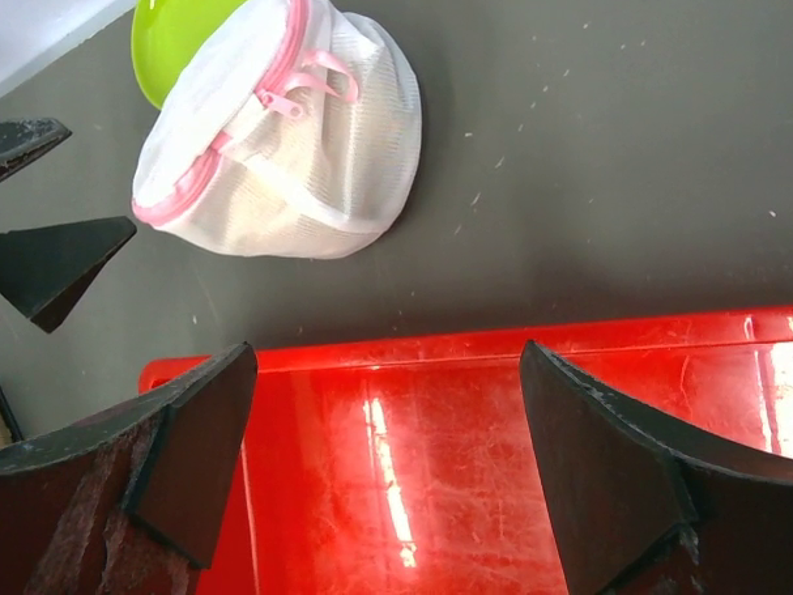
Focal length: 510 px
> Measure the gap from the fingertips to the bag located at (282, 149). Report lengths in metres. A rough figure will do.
~0.16 metres.
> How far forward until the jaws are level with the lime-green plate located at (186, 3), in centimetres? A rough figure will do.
~38 centimetres.
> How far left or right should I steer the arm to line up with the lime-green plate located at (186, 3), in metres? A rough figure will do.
Left: 0.18 metres.
